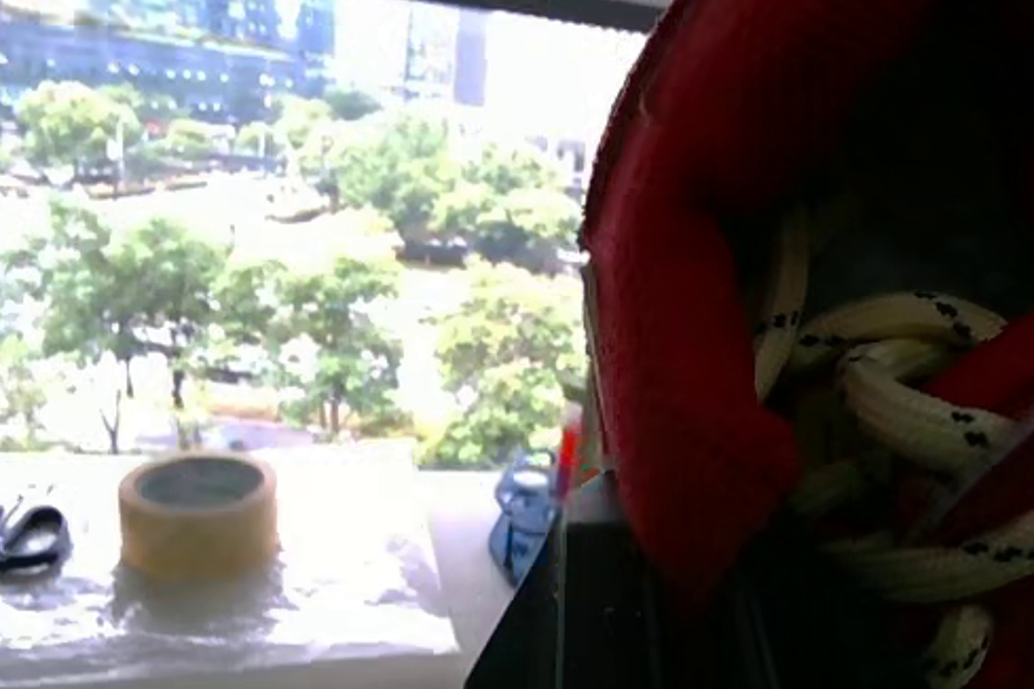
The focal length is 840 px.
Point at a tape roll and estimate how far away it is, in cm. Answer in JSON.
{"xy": [197, 514], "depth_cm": 52.6}
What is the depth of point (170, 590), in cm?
50.9
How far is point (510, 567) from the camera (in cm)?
56.7
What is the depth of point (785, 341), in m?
0.07
